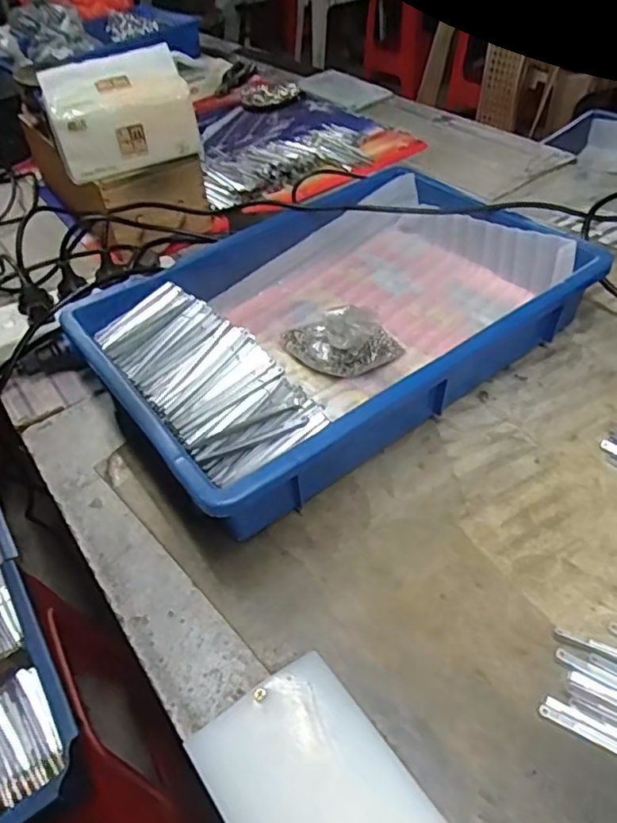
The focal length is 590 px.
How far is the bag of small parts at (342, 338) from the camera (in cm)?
54.2
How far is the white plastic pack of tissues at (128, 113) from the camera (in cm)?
65.8
